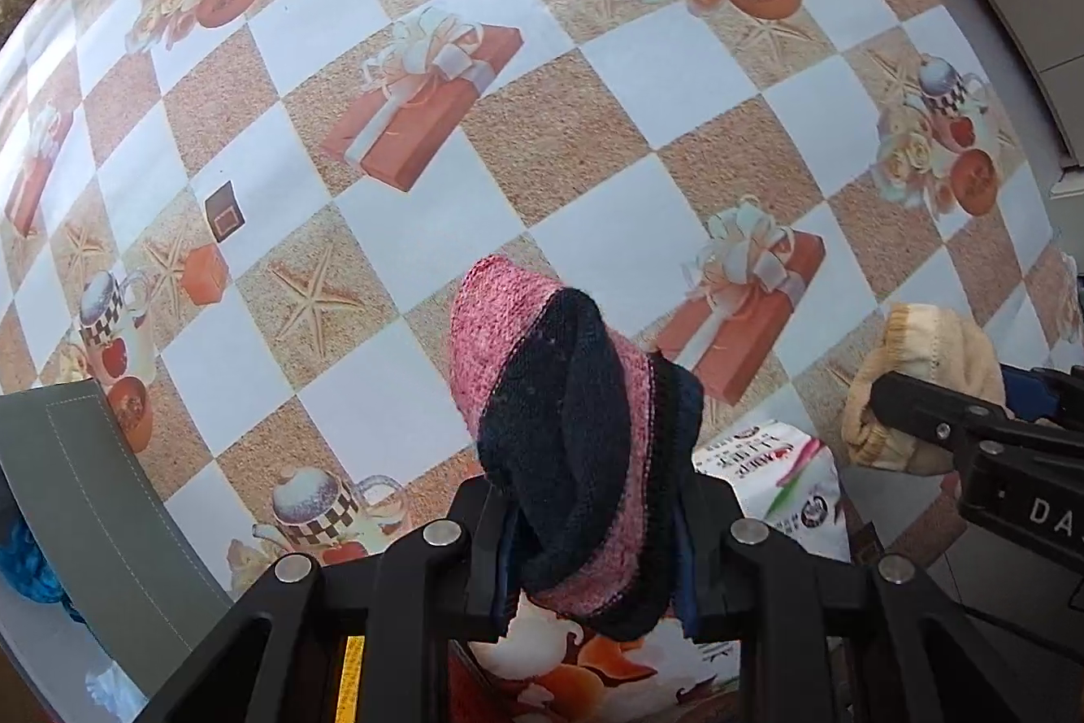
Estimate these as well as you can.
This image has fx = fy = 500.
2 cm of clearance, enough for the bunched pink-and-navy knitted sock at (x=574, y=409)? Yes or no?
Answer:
no
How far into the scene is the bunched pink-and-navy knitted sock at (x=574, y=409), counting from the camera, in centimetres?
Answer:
8.0 cm
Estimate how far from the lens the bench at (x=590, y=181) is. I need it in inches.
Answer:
8.4 in
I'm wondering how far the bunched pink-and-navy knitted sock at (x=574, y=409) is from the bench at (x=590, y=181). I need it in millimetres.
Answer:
151 mm
